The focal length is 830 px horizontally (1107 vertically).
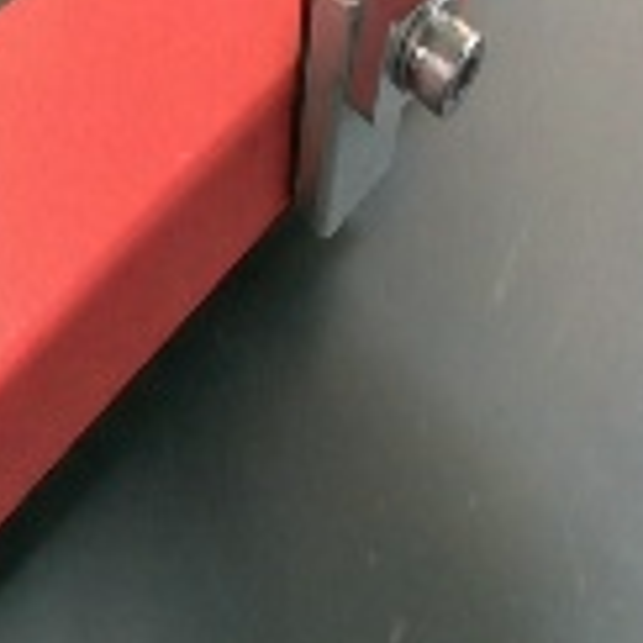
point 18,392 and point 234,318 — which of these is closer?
point 18,392

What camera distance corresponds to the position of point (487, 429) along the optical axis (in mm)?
144

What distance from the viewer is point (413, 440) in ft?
0.464

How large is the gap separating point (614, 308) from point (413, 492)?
4.9cm

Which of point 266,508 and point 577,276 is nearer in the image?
point 266,508

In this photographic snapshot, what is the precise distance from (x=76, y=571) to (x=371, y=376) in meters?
0.055

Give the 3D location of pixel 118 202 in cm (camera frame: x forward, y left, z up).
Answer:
(11.9, 3.0, 1.3)

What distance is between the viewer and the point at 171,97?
12.8cm

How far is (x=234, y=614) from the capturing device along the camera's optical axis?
0.410 ft

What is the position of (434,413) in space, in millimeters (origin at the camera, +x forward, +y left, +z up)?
(144, -19, -11)

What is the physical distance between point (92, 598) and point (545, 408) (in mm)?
79

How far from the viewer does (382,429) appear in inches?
5.57

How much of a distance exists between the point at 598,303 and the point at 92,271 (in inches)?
3.68

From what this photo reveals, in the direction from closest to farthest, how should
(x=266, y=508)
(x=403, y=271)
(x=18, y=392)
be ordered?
(x=18, y=392), (x=266, y=508), (x=403, y=271)

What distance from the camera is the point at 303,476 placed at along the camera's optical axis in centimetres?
13.6

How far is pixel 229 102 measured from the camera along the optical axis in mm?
129

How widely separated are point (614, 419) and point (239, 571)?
0.067 m

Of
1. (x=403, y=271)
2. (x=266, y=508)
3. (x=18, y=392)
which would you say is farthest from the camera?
(x=403, y=271)

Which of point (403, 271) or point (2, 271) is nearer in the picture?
point (2, 271)

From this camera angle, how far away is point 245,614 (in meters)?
0.125

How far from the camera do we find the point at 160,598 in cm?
12.4

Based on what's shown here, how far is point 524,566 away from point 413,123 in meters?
0.071

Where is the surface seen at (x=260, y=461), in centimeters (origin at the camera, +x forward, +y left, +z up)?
(13.6, 1.0, -1.7)
